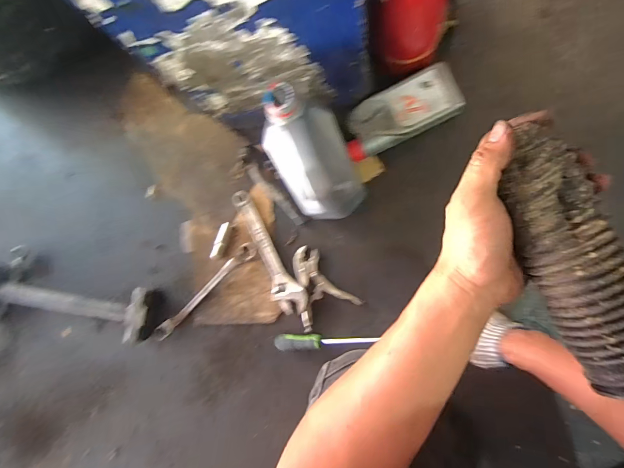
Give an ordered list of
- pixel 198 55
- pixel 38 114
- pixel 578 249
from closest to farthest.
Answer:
pixel 578 249, pixel 198 55, pixel 38 114

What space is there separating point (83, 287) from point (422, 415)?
0.883 metres

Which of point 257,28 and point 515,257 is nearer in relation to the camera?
point 515,257

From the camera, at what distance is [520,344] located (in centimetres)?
45.1

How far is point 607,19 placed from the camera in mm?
658

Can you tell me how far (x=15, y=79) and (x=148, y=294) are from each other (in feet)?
1.726

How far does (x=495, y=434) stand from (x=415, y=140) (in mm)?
618

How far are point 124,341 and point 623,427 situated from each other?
35.07 inches

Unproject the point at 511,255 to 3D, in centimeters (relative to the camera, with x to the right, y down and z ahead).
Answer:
(15.5, 1.7, 26.7)

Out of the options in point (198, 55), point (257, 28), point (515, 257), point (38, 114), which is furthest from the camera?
point (38, 114)

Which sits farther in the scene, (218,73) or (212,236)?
(212,236)

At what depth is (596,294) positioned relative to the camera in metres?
0.237

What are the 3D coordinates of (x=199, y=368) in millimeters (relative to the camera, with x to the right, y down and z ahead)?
(-253, 307, 821)

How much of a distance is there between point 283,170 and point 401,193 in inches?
11.35

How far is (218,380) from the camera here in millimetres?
825

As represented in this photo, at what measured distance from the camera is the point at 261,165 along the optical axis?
0.766 m

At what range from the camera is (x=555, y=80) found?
68.2 cm

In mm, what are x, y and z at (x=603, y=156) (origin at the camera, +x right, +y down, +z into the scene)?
(582, -154, 676)

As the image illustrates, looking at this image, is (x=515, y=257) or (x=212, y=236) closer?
(x=515, y=257)

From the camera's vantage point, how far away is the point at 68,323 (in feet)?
2.951

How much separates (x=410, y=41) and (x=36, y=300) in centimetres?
102.4

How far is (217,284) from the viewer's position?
0.791 m

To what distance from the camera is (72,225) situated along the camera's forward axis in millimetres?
885
